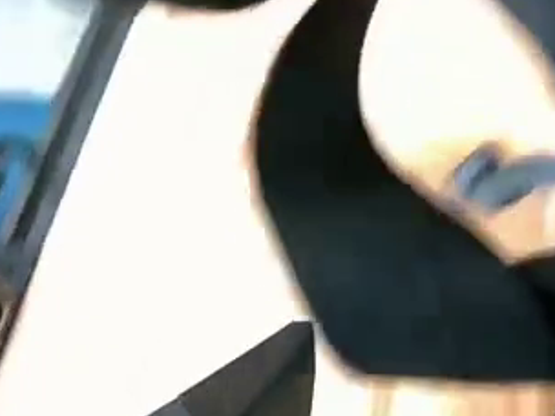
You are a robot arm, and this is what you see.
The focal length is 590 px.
**Question:** Find the distance between the surface at (72, 371) and the camera.
**Answer:** 22 centimetres.

**Question:** For the log: distance between the surface at (161, 46) and the surface at (72, 371)?
**Answer:** 14 centimetres.

**Question:** Would you say the surface at (75, 174) sits under 44 centimetres away from the camera? (Y/N)
**Answer:** Y.

